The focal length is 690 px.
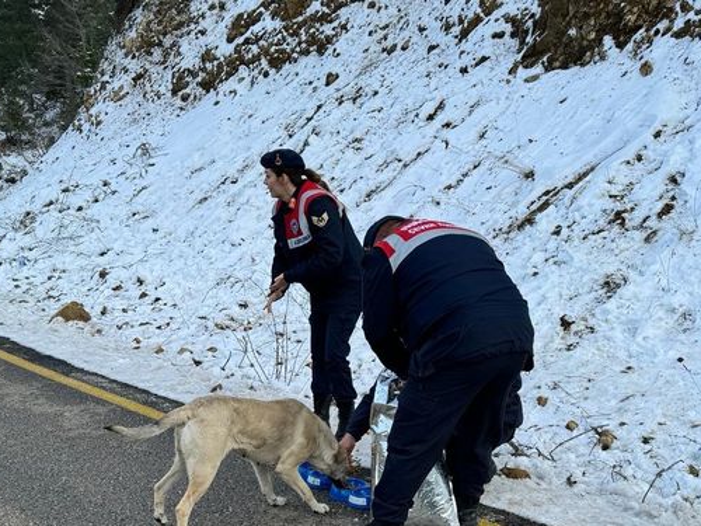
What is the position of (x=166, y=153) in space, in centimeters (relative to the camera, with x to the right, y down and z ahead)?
(-425, -252, 1572)

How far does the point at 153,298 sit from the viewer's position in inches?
383

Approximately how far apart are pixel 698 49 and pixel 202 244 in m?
7.56

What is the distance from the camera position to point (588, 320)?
6.23m

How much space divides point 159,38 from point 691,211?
56.0 feet

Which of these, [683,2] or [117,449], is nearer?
[117,449]

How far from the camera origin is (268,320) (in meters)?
8.34

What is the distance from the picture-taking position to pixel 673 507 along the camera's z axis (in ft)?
13.2

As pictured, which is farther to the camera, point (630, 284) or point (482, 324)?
point (630, 284)

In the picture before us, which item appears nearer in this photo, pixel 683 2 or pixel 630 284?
pixel 630 284

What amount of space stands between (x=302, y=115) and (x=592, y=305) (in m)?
8.37

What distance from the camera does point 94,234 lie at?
13334mm

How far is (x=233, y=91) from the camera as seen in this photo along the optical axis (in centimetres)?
1616

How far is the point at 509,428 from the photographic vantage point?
3496mm

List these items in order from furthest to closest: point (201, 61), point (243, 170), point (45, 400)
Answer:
point (201, 61)
point (243, 170)
point (45, 400)

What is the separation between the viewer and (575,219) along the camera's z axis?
729 cm

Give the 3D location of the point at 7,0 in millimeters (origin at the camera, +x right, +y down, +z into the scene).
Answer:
(-17509, -13395, 34497)

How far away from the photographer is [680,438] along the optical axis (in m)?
4.65

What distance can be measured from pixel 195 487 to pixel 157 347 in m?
4.22

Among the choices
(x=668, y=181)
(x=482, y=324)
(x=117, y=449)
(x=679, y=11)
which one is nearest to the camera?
(x=482, y=324)

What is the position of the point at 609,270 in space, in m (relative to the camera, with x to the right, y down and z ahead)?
(2.42, 0.07, 6.58)

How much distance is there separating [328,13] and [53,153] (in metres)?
10.3

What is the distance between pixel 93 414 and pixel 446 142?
250 inches
